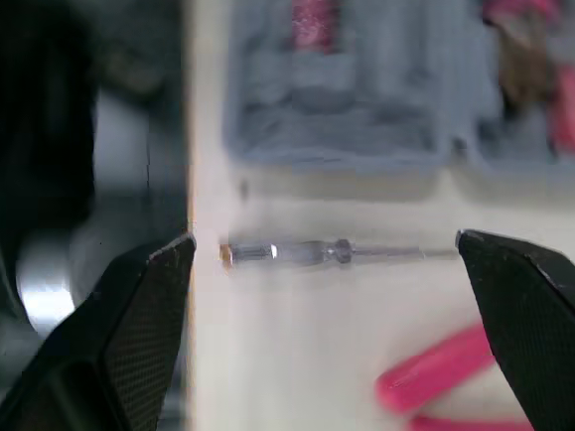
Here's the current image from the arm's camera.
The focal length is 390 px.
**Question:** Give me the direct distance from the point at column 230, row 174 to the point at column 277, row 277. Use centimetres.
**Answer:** Around 5.9 cm, point to point.

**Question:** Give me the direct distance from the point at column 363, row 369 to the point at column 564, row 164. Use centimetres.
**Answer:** Around 14.9 cm, point to point.

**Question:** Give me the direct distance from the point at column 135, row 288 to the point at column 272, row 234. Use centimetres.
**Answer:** Around 13.7 cm, point to point.

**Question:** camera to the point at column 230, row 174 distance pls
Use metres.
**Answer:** About 0.203 m from the camera.

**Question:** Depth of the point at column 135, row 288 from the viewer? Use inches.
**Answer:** The depth is 2.6 in.

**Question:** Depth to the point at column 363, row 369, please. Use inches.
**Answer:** Depth: 7.9 in.

